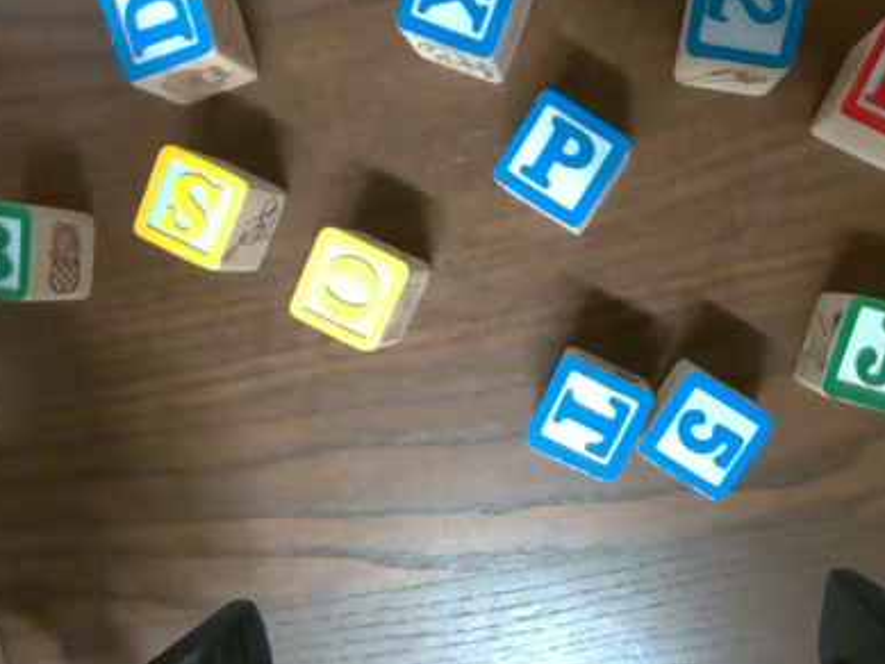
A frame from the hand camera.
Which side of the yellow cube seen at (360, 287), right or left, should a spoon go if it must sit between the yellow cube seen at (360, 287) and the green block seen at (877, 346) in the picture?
right
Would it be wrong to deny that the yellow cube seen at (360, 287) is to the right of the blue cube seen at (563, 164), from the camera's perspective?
no
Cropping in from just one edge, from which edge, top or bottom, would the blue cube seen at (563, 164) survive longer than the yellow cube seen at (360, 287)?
bottom
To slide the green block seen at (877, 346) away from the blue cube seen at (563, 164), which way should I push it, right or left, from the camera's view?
right
